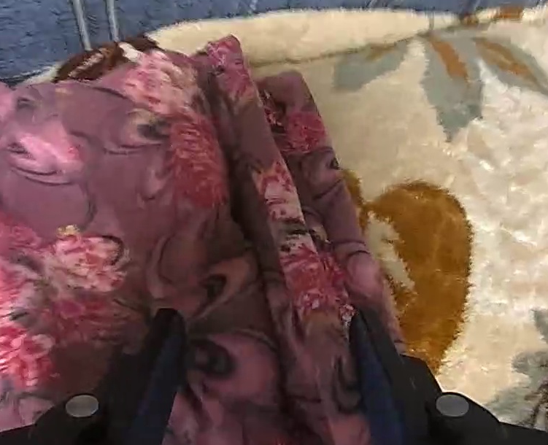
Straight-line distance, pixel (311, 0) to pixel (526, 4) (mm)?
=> 172 millimetres
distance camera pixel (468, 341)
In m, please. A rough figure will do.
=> 0.17 metres
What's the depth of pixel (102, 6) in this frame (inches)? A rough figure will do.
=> 7 inches
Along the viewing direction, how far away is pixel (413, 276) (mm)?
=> 180 millimetres
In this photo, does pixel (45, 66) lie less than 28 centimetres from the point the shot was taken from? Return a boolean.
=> True
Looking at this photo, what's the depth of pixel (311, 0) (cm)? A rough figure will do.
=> 22 centimetres
